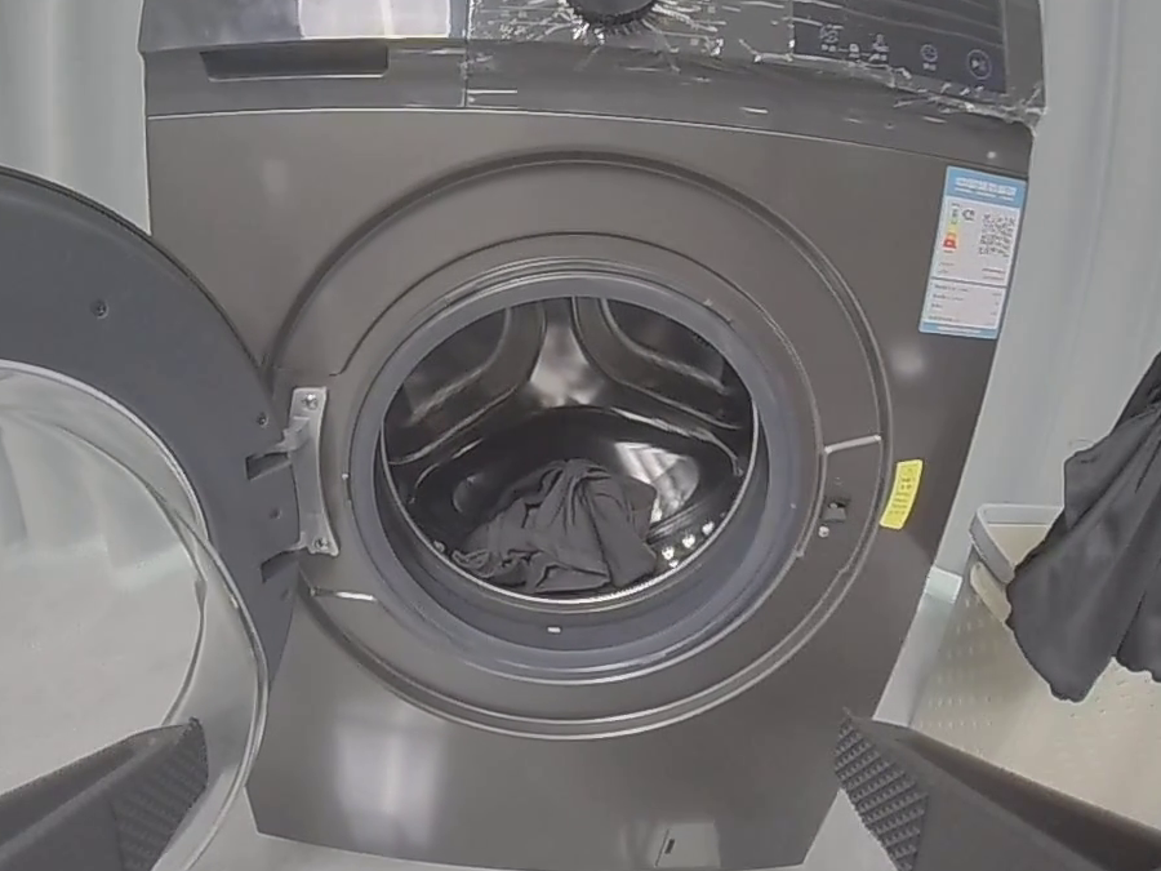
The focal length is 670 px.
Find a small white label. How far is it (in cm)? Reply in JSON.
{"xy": [984, 205], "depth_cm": 38.2}
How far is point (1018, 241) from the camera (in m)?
0.39
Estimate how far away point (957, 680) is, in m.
0.69
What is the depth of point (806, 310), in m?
0.42
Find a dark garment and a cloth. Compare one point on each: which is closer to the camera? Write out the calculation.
Dark garment: at (1104, 598), depth: about 34.8 cm
Cloth: at (570, 521), depth: about 65.5 cm
Compare the depths: 34.8 < 65.5
Closer to the camera: dark garment
